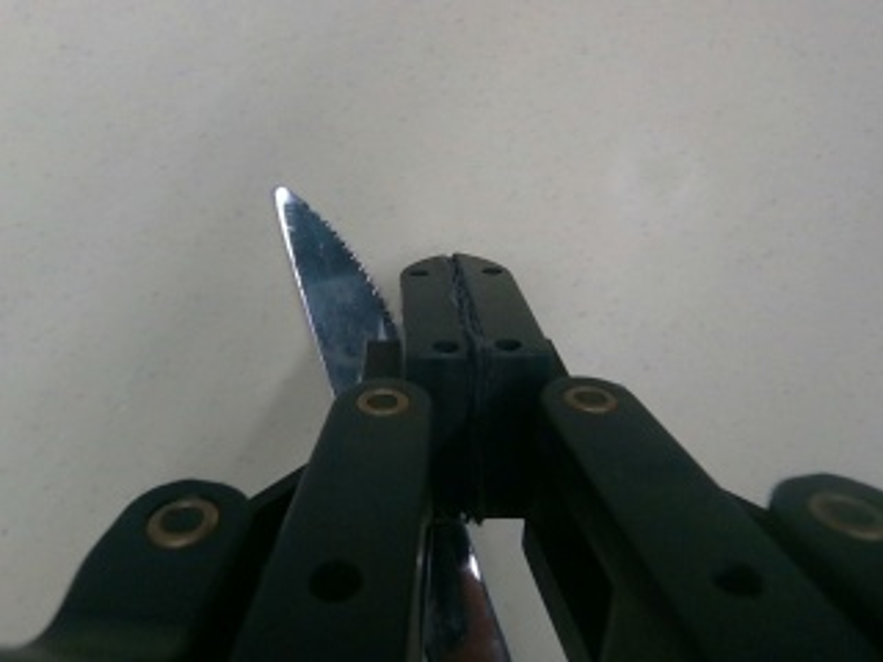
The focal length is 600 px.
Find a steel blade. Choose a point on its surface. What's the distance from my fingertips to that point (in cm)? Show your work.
Where the fingertips would meet: pixel (462, 342), depth ≈ 11.2 cm
Steel blade: pixel (349, 318), depth ≈ 10.6 cm
Ahead = object depth - fingertip depth = 10.6 - 11.2 = -0.6 cm
Right of the fingertips ≈ -2.0 cm
Down from the fingertips ≈ -0.4 cm
Total distance = √(ahead² + right² + down²) = √((-0.6)² + (-2.0)² + (-0.4)²) = 2.1 cm
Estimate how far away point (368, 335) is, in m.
0.102
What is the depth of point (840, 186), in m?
0.124
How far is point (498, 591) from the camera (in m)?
0.100
